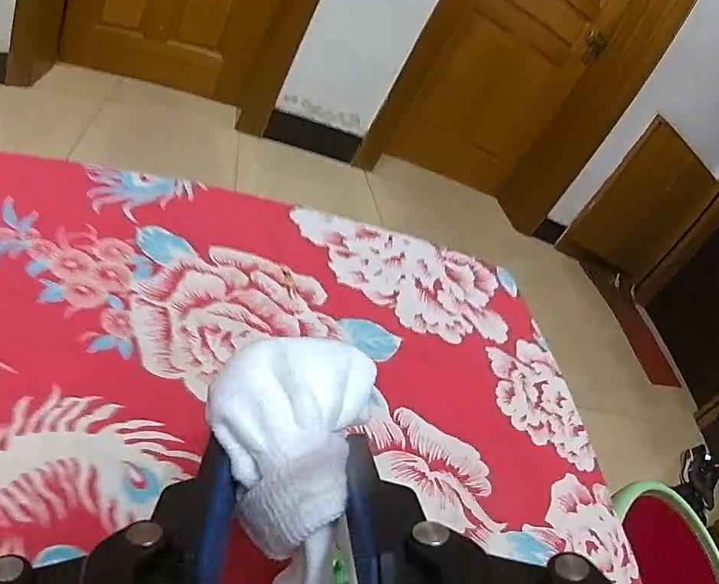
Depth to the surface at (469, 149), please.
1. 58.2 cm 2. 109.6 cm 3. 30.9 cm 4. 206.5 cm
4
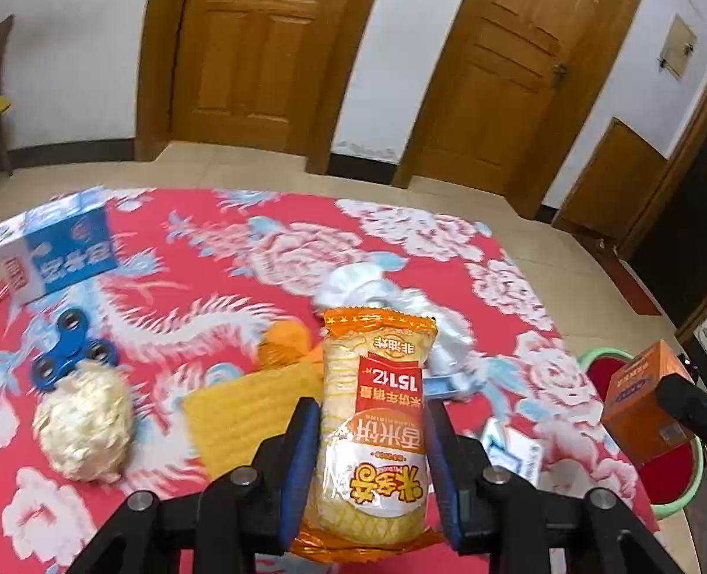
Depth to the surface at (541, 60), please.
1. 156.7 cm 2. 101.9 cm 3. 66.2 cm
1
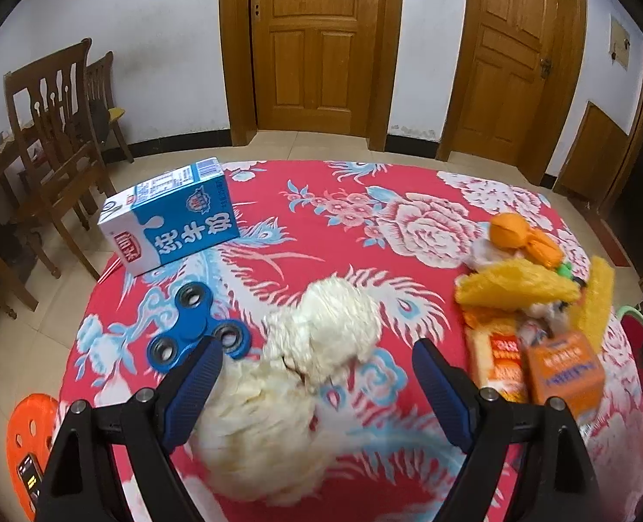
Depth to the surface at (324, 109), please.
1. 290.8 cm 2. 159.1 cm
2
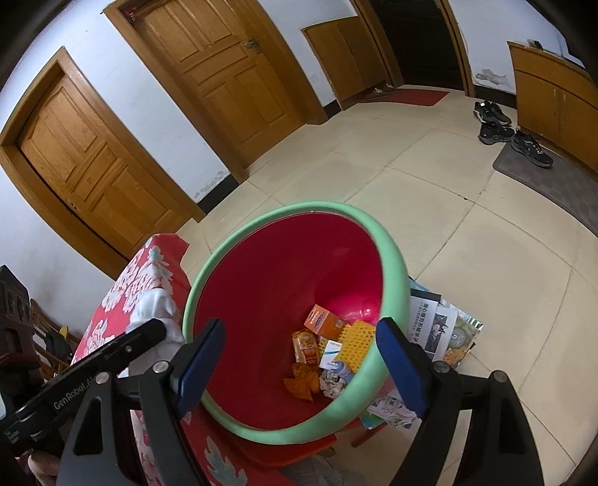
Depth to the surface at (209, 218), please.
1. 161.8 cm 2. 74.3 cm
1
